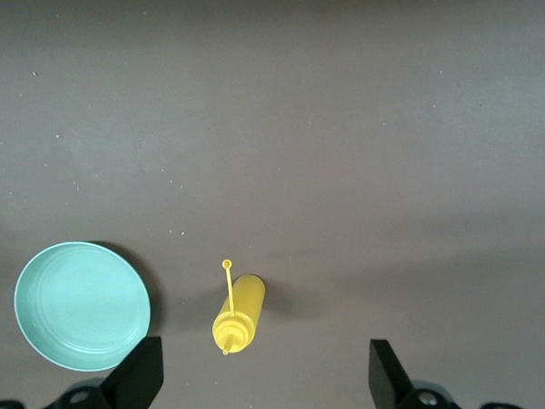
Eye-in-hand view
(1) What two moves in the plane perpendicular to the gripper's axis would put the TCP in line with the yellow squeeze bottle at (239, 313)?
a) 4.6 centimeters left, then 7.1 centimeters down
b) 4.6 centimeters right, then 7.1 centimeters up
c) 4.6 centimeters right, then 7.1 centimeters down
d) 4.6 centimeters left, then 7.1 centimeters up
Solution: a
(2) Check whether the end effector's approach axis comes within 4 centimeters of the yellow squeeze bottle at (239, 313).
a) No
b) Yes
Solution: a
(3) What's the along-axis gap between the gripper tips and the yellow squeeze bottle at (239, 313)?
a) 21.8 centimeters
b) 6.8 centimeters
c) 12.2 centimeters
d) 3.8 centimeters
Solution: a
